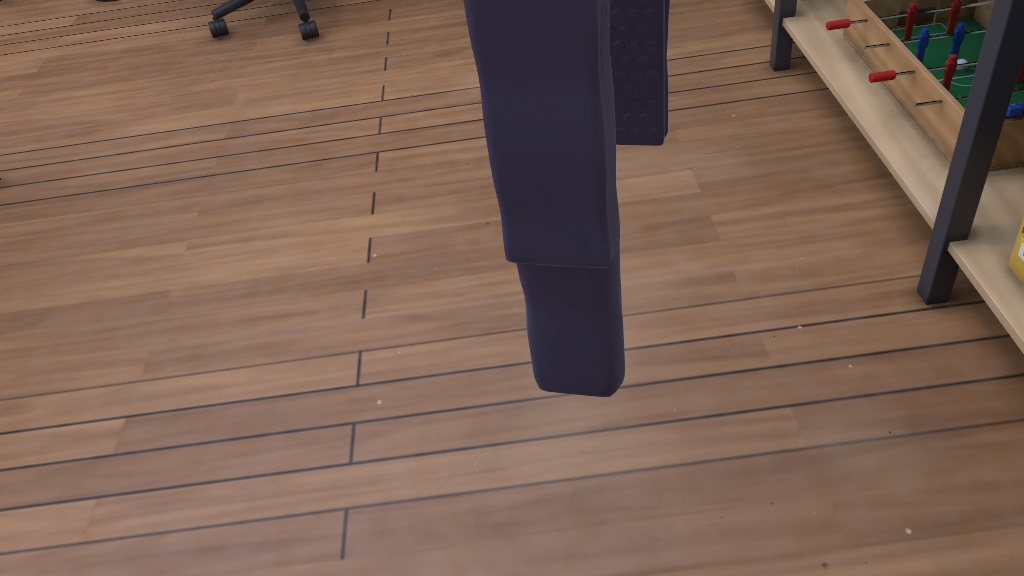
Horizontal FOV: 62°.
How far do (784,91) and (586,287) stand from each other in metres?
2.015

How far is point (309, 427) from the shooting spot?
1397 millimetres

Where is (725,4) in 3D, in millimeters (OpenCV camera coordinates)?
(602, -799, 2385)

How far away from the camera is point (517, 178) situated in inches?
5.18

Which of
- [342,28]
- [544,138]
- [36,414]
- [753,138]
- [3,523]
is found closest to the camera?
[544,138]

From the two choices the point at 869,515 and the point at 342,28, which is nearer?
the point at 869,515

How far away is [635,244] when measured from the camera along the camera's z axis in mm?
1649

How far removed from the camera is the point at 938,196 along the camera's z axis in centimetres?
143.3

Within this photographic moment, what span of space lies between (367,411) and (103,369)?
538 mm

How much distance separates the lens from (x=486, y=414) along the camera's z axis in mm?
1374

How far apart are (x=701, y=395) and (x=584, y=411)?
0.188 meters

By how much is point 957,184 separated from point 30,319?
1705 mm

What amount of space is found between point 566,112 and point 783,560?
1.133 meters

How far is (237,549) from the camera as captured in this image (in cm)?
123.9

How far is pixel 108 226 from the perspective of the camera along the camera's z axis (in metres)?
1.914

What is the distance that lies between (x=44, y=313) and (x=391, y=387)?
792 mm

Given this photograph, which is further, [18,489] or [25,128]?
[25,128]

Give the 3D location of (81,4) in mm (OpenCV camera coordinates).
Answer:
(-1520, -1001, 2987)

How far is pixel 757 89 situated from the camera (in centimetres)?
202.4

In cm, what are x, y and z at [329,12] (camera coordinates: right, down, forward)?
(-57.7, -87.1, 267.4)

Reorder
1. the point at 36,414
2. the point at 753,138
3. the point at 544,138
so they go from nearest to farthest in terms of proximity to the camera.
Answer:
the point at 544,138 → the point at 36,414 → the point at 753,138

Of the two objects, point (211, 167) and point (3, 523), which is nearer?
point (3, 523)

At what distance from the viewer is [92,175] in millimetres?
2092
